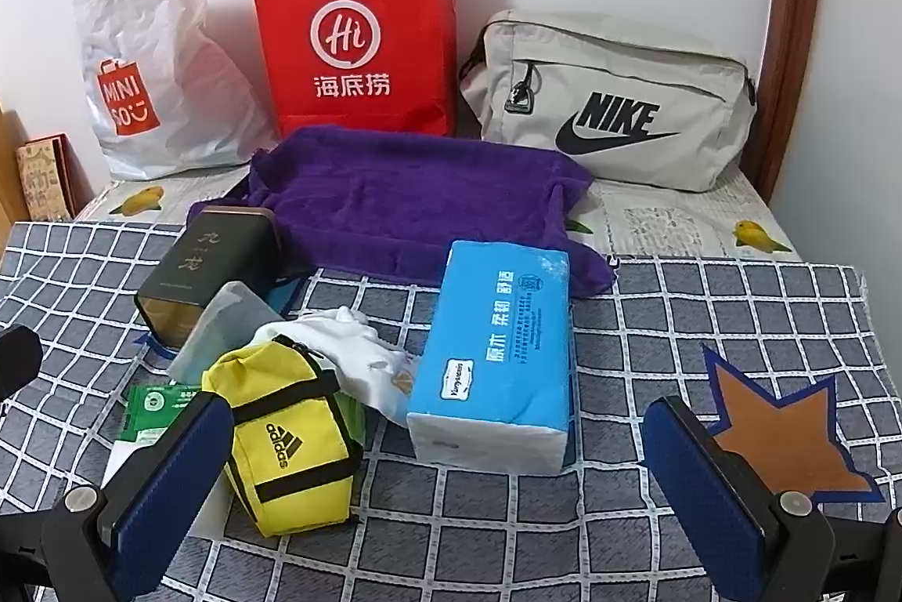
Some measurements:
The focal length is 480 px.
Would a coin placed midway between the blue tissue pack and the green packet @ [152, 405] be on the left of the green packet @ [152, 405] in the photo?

no

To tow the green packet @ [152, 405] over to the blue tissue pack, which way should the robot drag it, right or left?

right

